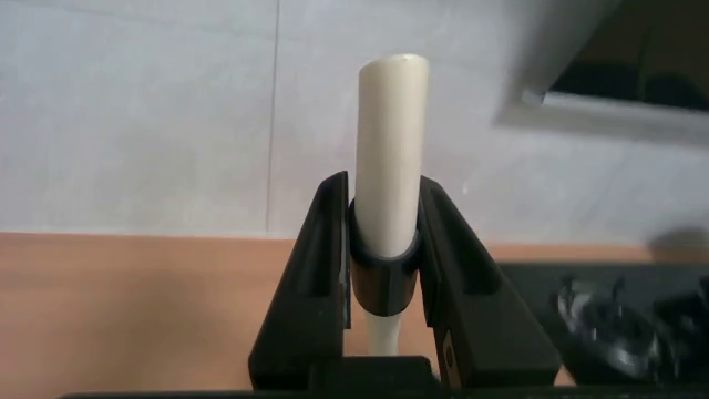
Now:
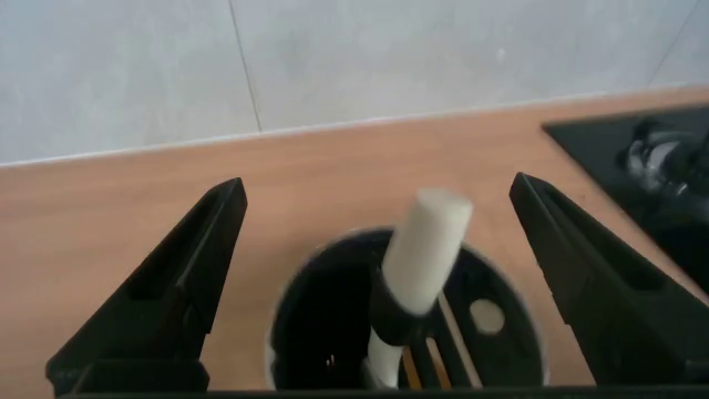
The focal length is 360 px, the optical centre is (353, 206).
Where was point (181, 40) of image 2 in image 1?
[217, 158]
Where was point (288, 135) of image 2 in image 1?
[286, 242]
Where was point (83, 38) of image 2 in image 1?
[138, 145]
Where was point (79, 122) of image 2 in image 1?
[105, 205]
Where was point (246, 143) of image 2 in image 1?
[249, 244]
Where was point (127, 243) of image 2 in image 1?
[138, 330]
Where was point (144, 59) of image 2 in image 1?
[182, 166]
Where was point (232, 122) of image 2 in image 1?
[239, 223]
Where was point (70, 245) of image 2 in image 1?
[84, 325]
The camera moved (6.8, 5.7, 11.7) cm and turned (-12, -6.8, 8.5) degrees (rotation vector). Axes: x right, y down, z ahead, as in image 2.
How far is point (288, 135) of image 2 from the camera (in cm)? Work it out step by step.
In image 1: (286, 242)
Lens distortion: small
Without the rotation = (286, 242) rotated by (12, 6.8, -8.5) degrees = (330, 173)
Disparity in x = 330 − 288 = 42 px
Pixels from centre = 330 − 353 = -23 px
Depth = (focal length × move right − pixels from centre × move ahead) / disparity = (360 × 6.8 − (-23) × 11.7) / 42 = (2448 − (-269.1)) / 42 = 2717.1 / 42 = 64.7 cm
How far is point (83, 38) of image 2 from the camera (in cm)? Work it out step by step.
In image 1: (138, 145)
Lens distortion: small
Without the rotation = (138, 145) rotated by (12, 6.8, -8.5) degrees = (172, 100)
Disparity in x = 172 − 83 = 89 px
Pixels from centre = 172 − 353 = -181 px
Depth = (focal length × move right − pixels from centre × move ahead) / disparity = (360 × 6.8 − (-181) × 11.7) / 89 = (2448 − (-2117.7)) / 89 = 4565.7 / 89 = 51.3 cm
